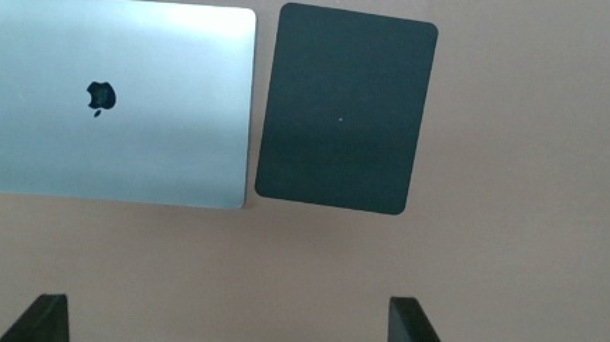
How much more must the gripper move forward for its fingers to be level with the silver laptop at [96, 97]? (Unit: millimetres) 397 mm ahead.
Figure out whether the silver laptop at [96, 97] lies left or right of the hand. For the silver laptop at [96, 97], it's left.
